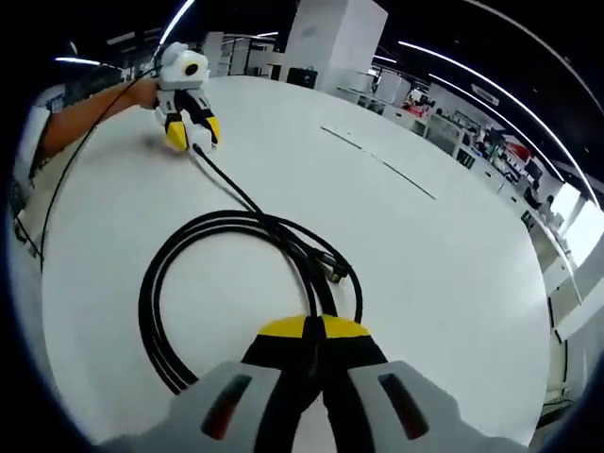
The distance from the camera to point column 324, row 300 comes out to 5.5 in.
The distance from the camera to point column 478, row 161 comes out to 56.3 in.
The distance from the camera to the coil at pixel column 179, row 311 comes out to 4.1 in.
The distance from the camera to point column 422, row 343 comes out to 5.0 in.
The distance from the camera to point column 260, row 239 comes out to 6.5 in.
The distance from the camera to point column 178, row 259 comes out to 5.2 in.
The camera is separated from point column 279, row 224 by 6.9 in.
